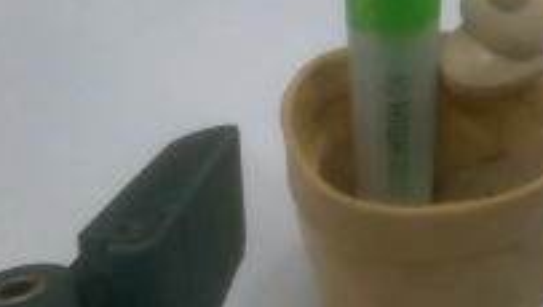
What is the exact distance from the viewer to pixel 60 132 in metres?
0.265

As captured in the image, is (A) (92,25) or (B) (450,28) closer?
(B) (450,28)

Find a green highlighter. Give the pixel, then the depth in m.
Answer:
(394,20), 0.137 m

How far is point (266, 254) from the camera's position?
21.2 centimetres

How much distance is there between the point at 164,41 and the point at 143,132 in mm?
62

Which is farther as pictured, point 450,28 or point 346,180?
point 450,28

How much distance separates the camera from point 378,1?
13.4cm

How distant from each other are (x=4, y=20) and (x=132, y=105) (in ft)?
0.337

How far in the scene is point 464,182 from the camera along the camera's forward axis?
0.586ft

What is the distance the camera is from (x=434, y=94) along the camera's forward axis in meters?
0.156

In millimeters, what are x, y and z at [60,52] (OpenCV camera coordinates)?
(-100, -50, 302)

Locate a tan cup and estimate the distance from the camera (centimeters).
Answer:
(434,244), 13.1 centimeters

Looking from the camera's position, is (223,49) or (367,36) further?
(223,49)

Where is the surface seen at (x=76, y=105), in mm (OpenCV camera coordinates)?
(-84, -22, 275)

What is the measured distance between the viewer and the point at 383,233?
13.1 cm

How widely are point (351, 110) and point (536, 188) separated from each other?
0.194ft

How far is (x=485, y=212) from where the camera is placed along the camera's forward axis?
0.124 meters

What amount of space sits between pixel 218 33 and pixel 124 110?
6.4 centimetres

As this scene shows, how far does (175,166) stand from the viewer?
0.290 ft
